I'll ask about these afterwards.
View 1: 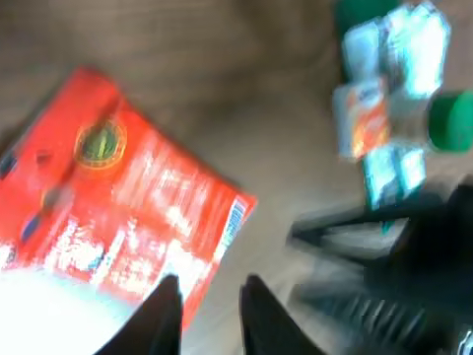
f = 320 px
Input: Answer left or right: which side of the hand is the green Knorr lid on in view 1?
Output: right
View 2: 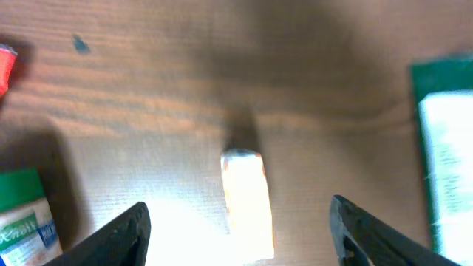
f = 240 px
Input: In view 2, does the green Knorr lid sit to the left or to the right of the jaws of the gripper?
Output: left
